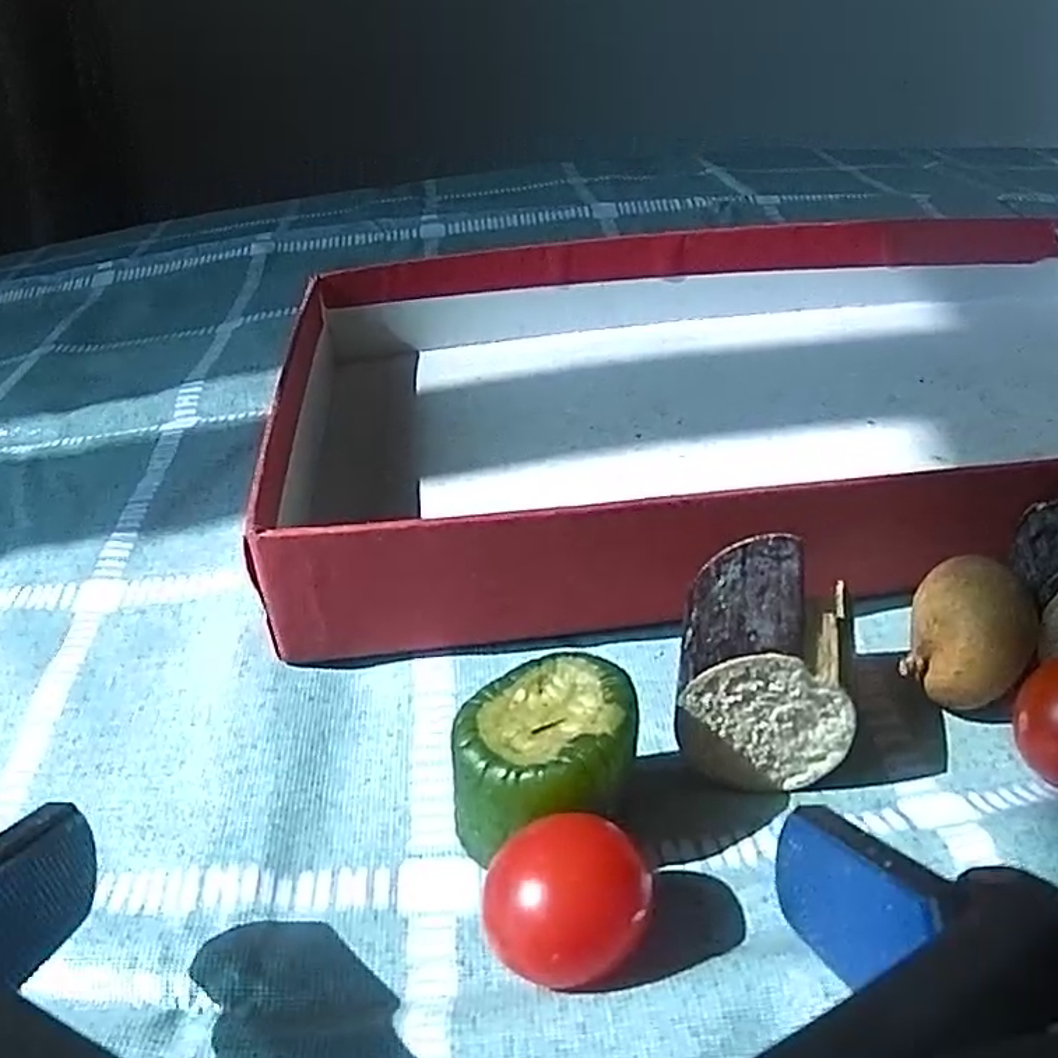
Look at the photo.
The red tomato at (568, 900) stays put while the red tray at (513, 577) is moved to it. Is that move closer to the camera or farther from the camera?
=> closer
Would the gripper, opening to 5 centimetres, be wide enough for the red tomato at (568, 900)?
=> yes
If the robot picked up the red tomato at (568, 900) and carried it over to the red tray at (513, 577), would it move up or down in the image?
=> up
